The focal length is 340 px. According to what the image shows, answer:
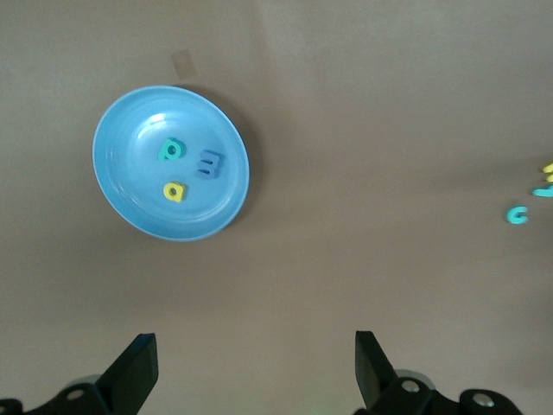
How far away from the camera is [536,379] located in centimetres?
54.5

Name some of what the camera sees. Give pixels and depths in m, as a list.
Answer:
- blue plate (121, 202): 0.445 m

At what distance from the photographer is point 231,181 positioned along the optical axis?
0.44 meters

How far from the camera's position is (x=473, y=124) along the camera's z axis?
1.324ft

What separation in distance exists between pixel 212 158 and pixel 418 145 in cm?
26.0

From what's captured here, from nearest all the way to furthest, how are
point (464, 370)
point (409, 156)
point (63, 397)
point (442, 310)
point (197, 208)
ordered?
1. point (63, 397)
2. point (409, 156)
3. point (197, 208)
4. point (442, 310)
5. point (464, 370)

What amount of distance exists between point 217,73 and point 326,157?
16.7cm

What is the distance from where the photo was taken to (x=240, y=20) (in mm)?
374

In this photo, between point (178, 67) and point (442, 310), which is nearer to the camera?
point (178, 67)

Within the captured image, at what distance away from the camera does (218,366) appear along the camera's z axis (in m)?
0.57

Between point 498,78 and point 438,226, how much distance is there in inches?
7.53

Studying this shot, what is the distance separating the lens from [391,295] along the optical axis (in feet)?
1.64

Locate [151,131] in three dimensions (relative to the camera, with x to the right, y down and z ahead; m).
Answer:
(-0.162, -0.101, 0.423)

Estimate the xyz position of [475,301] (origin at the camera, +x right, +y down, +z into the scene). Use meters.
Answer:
(0.293, 0.134, 0.496)

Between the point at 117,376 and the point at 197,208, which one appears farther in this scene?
the point at 197,208

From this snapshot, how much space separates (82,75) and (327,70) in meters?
0.30

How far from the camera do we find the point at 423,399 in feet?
0.32

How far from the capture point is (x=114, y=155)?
0.43 m
